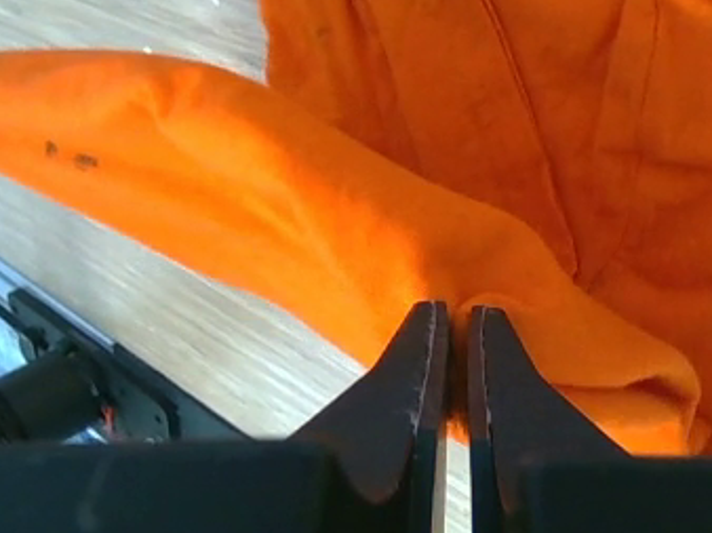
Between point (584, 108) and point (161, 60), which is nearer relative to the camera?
point (161, 60)

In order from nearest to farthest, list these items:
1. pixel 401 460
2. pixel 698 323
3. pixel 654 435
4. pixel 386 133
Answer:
pixel 401 460 < pixel 654 435 < pixel 698 323 < pixel 386 133

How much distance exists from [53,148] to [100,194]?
17 millimetres

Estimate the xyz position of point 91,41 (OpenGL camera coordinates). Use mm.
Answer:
(-140, 121, -458)

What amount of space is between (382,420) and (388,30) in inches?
8.74

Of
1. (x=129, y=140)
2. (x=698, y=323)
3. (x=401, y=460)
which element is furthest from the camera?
(x=698, y=323)

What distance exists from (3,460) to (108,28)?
439 millimetres

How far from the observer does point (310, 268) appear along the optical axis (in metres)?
0.196

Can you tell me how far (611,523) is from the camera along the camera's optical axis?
37mm

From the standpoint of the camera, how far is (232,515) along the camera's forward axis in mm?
39

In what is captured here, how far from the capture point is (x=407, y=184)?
178mm

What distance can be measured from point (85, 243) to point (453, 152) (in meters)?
0.358

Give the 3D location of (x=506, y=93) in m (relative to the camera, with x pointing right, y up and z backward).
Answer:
(0.049, 0.056, -0.262)

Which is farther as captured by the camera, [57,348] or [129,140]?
[57,348]

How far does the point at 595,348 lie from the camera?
170 mm

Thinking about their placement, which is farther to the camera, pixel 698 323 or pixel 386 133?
pixel 386 133

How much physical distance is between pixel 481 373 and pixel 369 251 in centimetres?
6.7

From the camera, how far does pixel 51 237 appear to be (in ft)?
1.998

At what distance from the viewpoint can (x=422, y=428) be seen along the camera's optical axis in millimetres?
91

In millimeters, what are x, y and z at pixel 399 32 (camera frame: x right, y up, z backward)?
(15, 82, -286)

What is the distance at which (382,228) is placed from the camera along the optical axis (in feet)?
0.555

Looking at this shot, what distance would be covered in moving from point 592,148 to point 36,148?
0.530 ft

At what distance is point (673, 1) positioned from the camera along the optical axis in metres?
0.196
